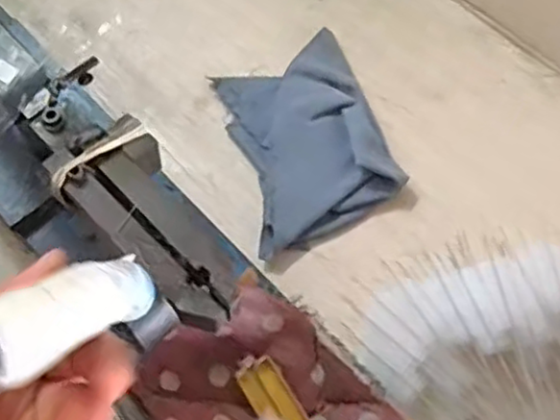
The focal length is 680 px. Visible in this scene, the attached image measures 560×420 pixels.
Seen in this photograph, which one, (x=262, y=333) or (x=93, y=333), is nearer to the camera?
(x=93, y=333)

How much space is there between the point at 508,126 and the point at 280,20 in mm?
205

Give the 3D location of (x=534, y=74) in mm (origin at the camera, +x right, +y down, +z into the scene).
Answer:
(209, -113, 573)

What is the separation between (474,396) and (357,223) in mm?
135

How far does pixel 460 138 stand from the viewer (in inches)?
21.40

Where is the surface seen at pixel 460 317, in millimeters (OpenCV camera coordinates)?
(112, 67, 445)

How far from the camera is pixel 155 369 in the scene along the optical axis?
0.396m

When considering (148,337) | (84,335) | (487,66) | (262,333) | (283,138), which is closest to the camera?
(84,335)

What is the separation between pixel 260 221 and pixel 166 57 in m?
0.169

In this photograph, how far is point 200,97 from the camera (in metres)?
0.541

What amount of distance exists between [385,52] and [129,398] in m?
0.345

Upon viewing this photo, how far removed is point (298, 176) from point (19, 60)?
223 mm

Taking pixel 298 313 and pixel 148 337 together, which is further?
pixel 298 313

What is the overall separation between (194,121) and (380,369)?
231mm

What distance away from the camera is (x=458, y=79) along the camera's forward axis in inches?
22.36

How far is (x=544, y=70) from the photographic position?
1.878 ft

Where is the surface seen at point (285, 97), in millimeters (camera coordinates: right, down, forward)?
(4, -88, 528)

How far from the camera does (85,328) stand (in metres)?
0.238

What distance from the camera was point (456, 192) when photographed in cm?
52.2

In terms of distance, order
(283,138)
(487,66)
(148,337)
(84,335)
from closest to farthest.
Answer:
(84,335) < (148,337) < (283,138) < (487,66)

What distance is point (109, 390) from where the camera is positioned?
234 mm

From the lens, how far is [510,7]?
566 mm
